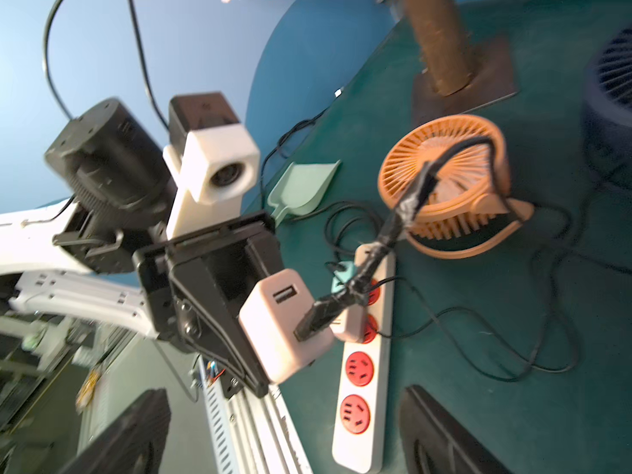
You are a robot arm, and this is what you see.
Measure the width of the power strip at (x=365, y=369) from the image. Round it.
5 cm
